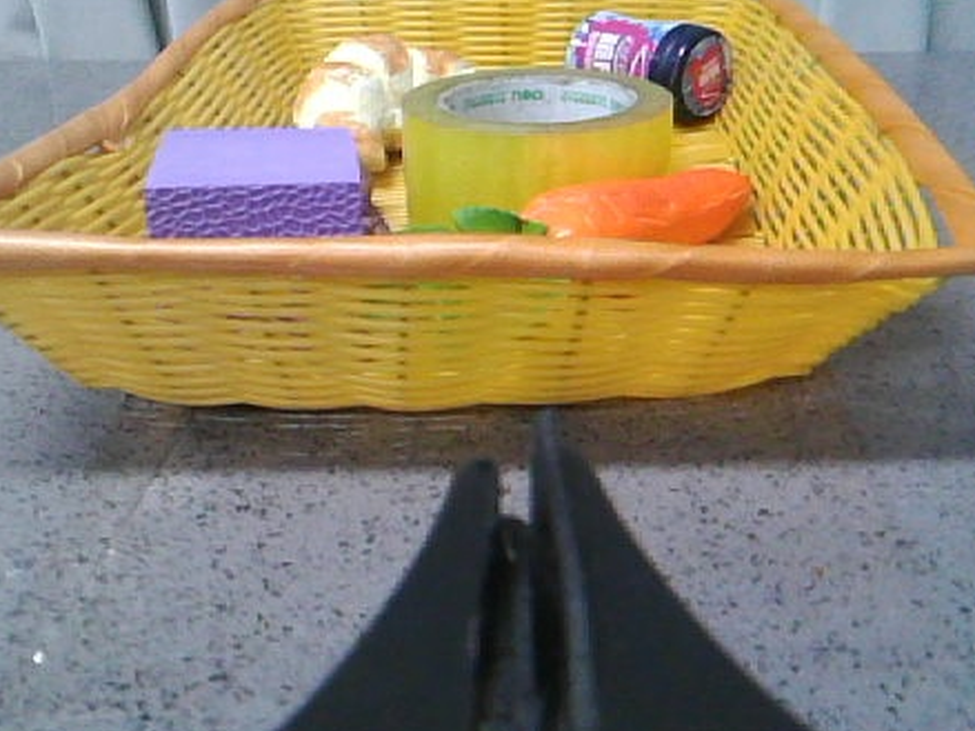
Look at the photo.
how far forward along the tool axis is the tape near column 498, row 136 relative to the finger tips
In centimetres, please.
About 28.5 centimetres.
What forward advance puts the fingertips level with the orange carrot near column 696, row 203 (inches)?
About 11.0 inches.
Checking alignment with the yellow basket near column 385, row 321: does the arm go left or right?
Left.
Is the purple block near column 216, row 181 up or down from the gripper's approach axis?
Down.
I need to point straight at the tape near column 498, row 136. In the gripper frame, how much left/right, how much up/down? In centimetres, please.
Left 0.7 centimetres, down 3.3 centimetres.
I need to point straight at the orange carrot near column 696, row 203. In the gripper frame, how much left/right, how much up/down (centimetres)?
Right 6.5 centimetres, down 5.6 centimetres.
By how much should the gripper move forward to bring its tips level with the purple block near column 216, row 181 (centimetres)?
About 19.7 centimetres.
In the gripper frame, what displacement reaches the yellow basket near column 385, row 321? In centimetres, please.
Left 3.5 centimetres, down 4.8 centimetres, forward 15.9 centimetres.
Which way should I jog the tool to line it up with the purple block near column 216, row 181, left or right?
Left.
